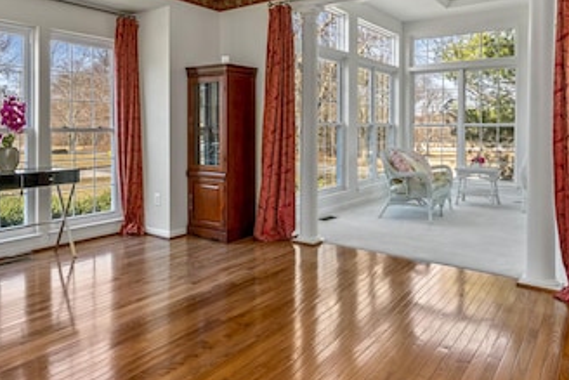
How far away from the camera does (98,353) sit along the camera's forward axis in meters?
2.58

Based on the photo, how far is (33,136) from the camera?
4.50 m

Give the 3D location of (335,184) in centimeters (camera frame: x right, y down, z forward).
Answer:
(75, -10, 740)

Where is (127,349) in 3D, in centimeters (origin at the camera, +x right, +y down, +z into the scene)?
(-86, 86, 264)

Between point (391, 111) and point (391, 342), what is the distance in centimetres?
638

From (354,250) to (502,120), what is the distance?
455 centimetres

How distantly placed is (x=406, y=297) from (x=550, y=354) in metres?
1.02

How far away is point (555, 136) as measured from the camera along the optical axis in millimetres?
3574

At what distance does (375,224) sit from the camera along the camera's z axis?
20.2ft

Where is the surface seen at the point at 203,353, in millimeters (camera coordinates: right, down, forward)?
(-444, 872, 2636)

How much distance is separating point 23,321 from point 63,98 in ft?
8.48

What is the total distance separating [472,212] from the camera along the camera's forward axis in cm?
704

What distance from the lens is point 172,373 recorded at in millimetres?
2402

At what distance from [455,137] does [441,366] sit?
6.52 m

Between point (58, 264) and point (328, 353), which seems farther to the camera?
point (58, 264)

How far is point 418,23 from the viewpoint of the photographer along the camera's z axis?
8.58m

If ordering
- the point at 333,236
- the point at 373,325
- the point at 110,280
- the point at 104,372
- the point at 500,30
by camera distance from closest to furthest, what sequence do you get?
the point at 104,372
the point at 373,325
the point at 110,280
the point at 333,236
the point at 500,30

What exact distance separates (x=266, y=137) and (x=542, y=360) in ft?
10.9

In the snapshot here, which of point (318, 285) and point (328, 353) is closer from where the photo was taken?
point (328, 353)

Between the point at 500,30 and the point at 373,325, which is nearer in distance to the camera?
the point at 373,325

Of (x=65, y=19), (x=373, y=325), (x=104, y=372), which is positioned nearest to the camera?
(x=104, y=372)

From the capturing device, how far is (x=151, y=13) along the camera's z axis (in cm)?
509

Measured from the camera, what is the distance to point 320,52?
22.2ft
